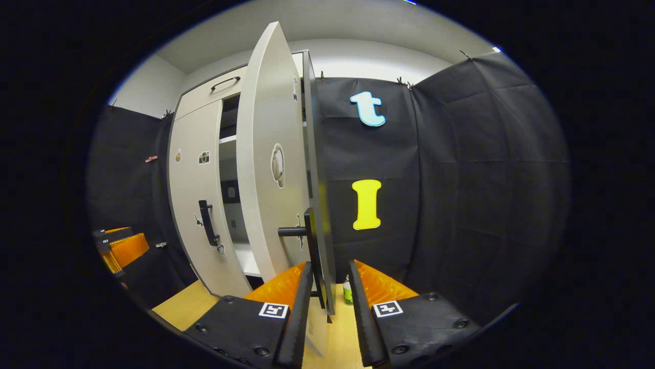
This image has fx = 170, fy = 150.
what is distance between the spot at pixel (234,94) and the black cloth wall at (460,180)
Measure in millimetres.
About 1019 millimetres.
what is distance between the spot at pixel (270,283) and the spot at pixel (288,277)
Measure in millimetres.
About 16 millimetres.
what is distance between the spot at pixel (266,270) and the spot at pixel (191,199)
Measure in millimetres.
About 390 millimetres.
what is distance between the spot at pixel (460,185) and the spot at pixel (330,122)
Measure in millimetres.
About 788 millimetres.
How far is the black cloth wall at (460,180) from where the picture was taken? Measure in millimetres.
About 639 millimetres.
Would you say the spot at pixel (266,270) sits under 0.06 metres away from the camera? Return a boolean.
False
